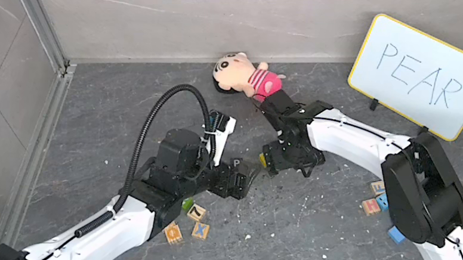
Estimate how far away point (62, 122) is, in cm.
110.4
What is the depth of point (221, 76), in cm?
111.5
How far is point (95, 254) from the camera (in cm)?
51.2
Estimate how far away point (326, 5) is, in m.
1.12
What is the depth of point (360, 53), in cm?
110.8
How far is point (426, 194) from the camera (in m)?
0.60
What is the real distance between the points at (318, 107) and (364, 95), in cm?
41.0
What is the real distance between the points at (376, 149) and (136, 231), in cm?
35.3
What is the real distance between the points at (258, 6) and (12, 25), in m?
0.60
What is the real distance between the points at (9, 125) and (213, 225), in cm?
54.3
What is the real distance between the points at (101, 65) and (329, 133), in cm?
77.0
